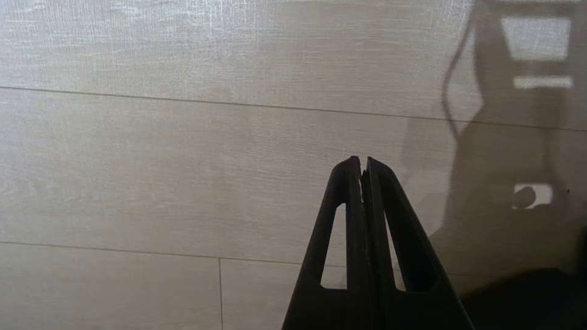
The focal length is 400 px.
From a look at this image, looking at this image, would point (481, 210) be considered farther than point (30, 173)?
No

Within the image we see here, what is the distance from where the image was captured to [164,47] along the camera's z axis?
428mm

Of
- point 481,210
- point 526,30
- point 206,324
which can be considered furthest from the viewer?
point 206,324

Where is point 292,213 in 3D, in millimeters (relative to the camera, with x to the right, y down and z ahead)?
(0, 58, 476)

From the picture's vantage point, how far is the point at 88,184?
49.0cm

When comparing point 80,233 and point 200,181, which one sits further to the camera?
point 80,233

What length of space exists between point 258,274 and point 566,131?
40.0 cm

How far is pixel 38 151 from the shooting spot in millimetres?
483

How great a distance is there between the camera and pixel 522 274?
1.560 feet

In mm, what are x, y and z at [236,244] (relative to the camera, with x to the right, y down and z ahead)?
(-69, 99, 498)

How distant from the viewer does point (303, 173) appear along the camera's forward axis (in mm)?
459

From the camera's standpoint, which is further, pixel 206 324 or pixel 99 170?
pixel 206 324

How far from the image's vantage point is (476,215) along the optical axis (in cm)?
45.7

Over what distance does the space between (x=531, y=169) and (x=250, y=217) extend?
0.332 meters

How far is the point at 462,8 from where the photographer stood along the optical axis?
15.25 inches

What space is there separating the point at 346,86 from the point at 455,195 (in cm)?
18.1

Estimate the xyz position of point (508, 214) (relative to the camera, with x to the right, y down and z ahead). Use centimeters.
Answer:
(25.8, 5.9, 45.3)

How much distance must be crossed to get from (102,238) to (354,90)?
0.361 m

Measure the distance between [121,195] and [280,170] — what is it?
19.5 cm

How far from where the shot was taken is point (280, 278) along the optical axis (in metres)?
0.508

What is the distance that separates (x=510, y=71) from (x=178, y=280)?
1.534 ft

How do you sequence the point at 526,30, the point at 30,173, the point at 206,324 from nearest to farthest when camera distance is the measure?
the point at 526,30
the point at 30,173
the point at 206,324

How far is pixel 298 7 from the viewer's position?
1.320 ft
